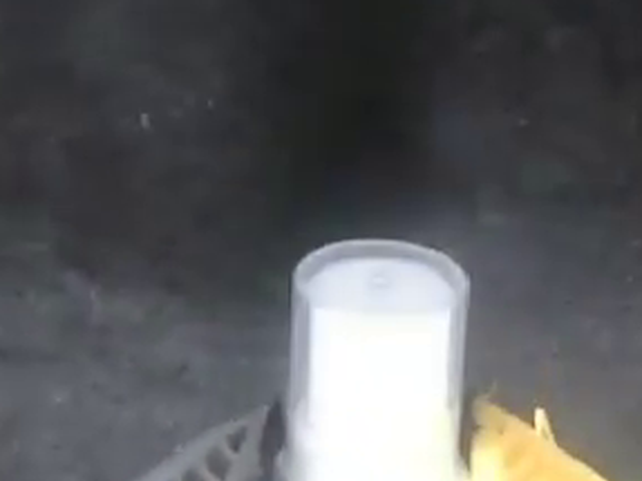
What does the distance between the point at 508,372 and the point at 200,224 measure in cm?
5.4

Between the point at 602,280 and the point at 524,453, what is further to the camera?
the point at 602,280

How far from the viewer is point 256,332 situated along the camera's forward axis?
147 mm

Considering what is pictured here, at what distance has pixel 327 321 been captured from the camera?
0.385 ft

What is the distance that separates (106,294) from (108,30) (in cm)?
3.7

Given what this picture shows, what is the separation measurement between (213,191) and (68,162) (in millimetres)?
18

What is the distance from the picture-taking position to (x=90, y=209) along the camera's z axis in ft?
0.44

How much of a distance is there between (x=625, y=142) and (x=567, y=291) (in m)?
0.03

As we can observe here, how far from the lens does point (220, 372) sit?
149 mm

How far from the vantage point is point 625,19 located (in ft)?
0.43

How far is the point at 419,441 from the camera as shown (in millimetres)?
119

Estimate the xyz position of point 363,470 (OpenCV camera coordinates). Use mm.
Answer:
(5, 27, 118)

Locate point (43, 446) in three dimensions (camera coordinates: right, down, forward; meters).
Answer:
(-0.041, 0.030, 0.153)

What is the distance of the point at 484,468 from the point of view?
0.12m

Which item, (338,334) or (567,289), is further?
(567,289)

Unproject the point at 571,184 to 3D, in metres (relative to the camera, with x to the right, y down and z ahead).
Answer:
(0.035, -0.008, 0.141)

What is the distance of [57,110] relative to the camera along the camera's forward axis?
128mm

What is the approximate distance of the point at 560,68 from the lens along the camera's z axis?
0.434 feet

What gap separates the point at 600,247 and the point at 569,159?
0.053 ft
